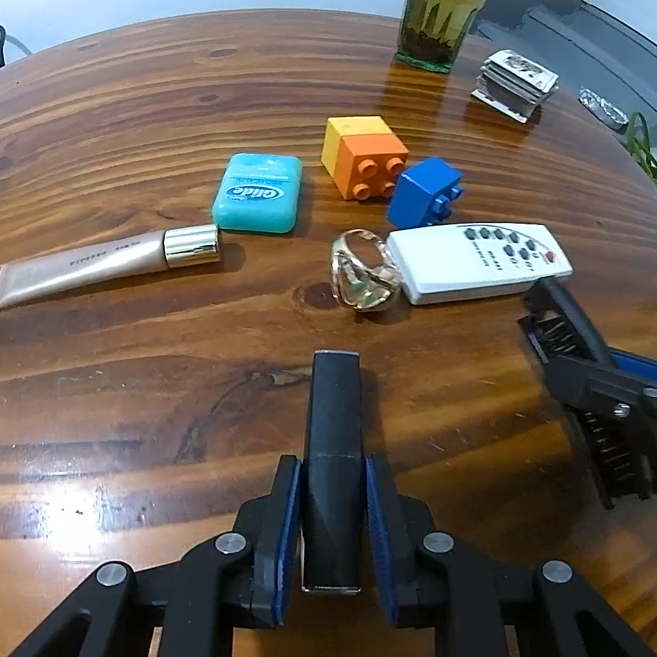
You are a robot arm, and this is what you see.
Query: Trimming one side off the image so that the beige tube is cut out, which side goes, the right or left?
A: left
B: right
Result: A: left
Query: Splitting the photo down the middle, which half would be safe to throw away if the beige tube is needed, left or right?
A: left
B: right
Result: B: right
